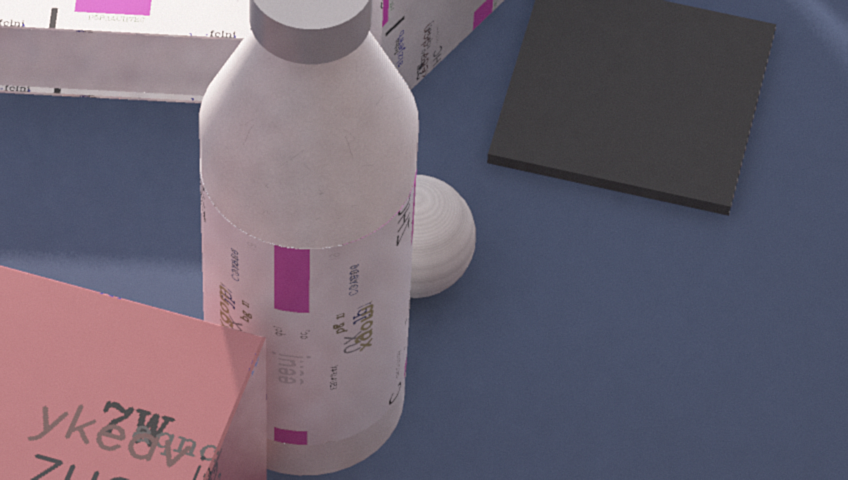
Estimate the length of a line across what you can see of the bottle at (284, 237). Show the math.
Physical size ~ 5.4 cm
Edges: (202, 237), (412, 237)
Size in pixels = 412 - 202 = 210 px
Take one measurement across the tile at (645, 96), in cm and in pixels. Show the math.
Physical size ~ 7.3 cm
Edges: (514, 68), (752, 120)
Size in pixels = sqrt((752 - 514)**2 + (120 - 68)**2) = 244 px
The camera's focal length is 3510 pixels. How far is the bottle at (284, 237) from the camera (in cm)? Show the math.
Distance = focal length * physical size / size in pixels = 3510 * 5.4 / 210 = 90.3 cm
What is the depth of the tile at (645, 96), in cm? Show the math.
Distance = focal length * physical size / size in pixels = 3510 * 7.3 / 244 = 105.0 cm
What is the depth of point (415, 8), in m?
1.020
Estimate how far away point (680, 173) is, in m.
1.029
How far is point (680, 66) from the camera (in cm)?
105.4
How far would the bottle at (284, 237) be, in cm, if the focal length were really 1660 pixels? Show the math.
Distance = focal length * physical size / size in pixels = 1660 * 5.4 / 210 = 42.7 cm
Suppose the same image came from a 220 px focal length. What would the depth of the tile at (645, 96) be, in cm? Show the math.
Distance = focal length * physical size / size in pixels = 220 * 7.3 / 244 = 6.6 cm
